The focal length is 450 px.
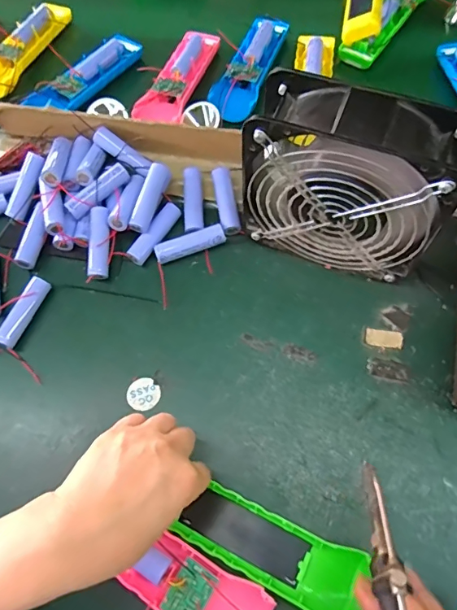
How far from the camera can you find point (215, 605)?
1.016 ft

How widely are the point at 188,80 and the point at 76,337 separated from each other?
0.31m

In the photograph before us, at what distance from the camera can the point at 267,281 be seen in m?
0.41

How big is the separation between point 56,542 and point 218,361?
19.1cm

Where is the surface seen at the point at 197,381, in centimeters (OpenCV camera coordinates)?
(-2.6, 6.4, 38.0)

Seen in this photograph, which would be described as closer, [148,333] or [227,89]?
[148,333]

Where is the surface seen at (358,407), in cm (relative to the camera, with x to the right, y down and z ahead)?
(10.3, 8.1, 36.2)

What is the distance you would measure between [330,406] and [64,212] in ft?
0.97

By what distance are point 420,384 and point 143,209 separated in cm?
28.2

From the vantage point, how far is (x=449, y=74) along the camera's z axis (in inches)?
19.47

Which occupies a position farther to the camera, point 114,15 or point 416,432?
point 114,15

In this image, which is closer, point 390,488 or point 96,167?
point 390,488

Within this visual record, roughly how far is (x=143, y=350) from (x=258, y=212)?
0.15 meters

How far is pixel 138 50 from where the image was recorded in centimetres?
54.0

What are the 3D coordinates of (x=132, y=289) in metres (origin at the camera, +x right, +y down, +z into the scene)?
(-0.088, -0.014, 0.420)

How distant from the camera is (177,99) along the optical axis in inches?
19.40

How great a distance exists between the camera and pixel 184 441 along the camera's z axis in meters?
0.30

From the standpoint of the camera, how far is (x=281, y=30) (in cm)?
53.8

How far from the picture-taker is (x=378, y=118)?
0.959ft

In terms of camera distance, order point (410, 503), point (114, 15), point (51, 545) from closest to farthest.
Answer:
point (51, 545), point (410, 503), point (114, 15)

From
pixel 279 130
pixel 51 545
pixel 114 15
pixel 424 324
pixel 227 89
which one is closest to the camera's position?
pixel 51 545

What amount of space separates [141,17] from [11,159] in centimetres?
47.4

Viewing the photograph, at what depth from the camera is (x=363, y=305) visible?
396 mm
